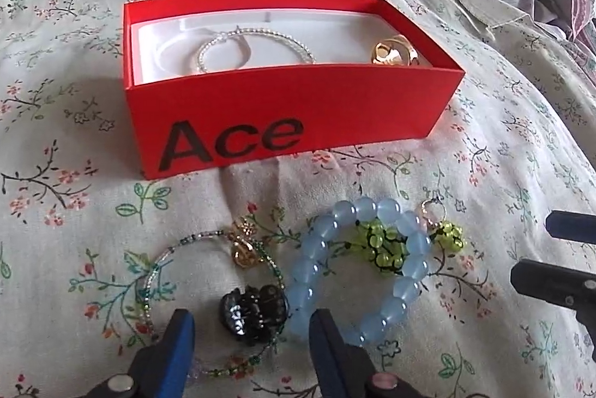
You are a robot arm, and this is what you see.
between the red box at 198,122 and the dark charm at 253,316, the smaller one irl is the dark charm.
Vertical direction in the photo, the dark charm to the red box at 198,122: up.
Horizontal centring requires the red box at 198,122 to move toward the right.
